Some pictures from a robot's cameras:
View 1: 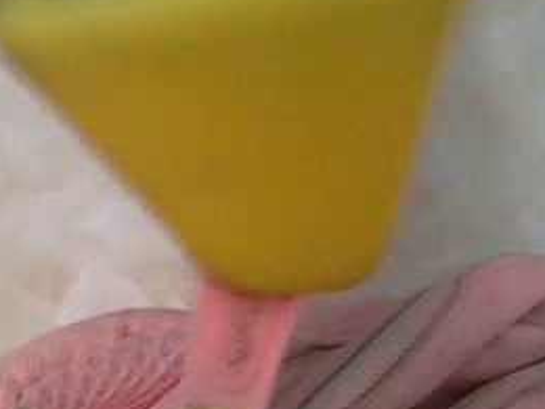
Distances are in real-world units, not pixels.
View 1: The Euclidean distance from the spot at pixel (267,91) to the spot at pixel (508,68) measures 26 centimeters.
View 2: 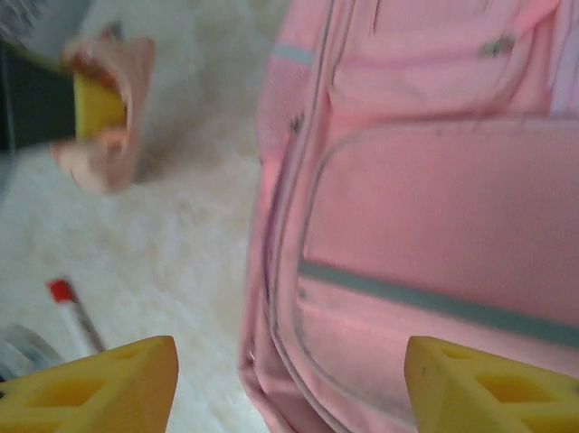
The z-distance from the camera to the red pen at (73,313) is 38 centimeters.
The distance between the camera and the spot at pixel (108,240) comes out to 40 centimeters.
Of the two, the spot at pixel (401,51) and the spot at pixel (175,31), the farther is the spot at pixel (175,31).
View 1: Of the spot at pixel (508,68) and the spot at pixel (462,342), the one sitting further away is the spot at pixel (508,68).
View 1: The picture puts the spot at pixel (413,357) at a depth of 14 centimeters.
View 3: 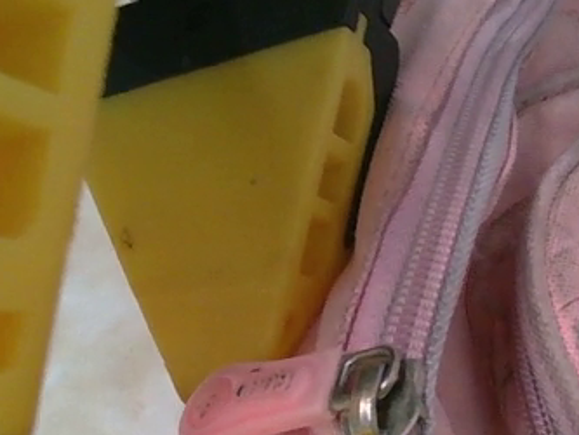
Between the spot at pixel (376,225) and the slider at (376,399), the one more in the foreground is the slider at (376,399).
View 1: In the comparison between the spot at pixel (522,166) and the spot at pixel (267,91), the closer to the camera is the spot at pixel (267,91).
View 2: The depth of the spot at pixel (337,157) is 21 centimeters.
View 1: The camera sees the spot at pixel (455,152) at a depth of 27 centimeters.
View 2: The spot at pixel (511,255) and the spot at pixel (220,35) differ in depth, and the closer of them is the spot at pixel (511,255).
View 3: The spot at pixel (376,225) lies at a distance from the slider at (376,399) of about 3 centimeters.
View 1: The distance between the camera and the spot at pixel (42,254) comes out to 20 centimeters.
